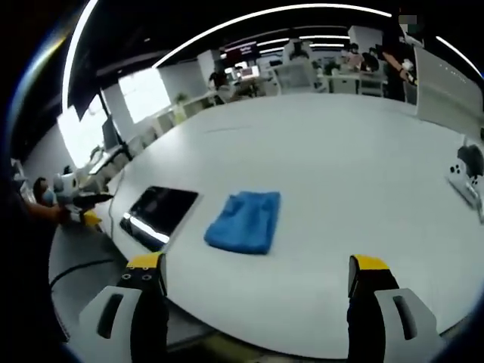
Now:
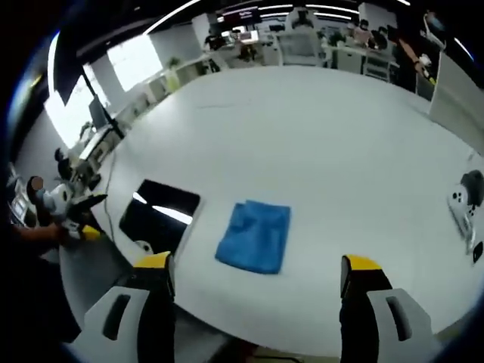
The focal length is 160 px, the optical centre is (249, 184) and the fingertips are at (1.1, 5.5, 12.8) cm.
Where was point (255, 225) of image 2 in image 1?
[244, 208]
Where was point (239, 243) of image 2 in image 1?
[228, 226]
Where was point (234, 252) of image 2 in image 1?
[223, 234]
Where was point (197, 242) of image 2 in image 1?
[189, 230]
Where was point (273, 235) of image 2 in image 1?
[261, 217]
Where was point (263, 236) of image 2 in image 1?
[252, 216]
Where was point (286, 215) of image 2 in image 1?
[276, 199]
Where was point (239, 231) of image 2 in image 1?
[229, 216]
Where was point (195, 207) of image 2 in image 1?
[192, 202]
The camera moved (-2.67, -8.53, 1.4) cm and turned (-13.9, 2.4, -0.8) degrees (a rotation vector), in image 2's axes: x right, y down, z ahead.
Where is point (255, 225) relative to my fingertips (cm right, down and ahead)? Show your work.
Same point in image 1: (244, 208)
Lens distortion: small
Without the rotation = (244, 208) rotated by (13.9, -2.4, 0.8) degrees = (237, 169)
Disparity in y = 169 - 225 = -56 px
Pixels from centre = 169 - 184 = -15 px
Depth = (focal length × move down - pixels from centre × move ahead) / disparity = (160 × (-8.53) - (-15) × 1.4) / (-56) = (-1364.8 - (-21)) / (-56) = -1343.8 / (-56) = 24.0 cm
Right of the camera ≈ 0.9 cm
Down from the camera ≈ 6.3 cm
Offset = (right, down, depth) - fingertips = (0.9, 6.3, 24.0) - (1.1, 5.5, 12.8) = (-0.2, 0.8, 11.2) cm
Between the fingers? no
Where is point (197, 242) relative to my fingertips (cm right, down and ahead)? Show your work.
Same point in image 1: (189, 230)
Lens distortion: small
Without the rotation = (189, 230) rotated by (13.9, -2.4, 0.8) degrees = (183, 190)
Disparity in y = 190 - 242 = -52 px
Pixels from centre = 190 - 184 = 6 px
Depth = (focal length × move down - pixels from centre × move ahead) / disparity = (160 × (-8.53) - 6 × 1.4) / (-52) = (-1364.8 - 8.4) / (-52) = -1373.2 / (-52) = 26.4 cm
Right of the camera ≈ -9.5 cm
Down from the camera ≈ 10.4 cm
Offset = (right, down, depth) - fingertips = (-9.5, 10.4, 26.4) - (1.1, 5.5, 12.8) = (-10.6, 4.9, 13.6) cm
Between the fingers? no
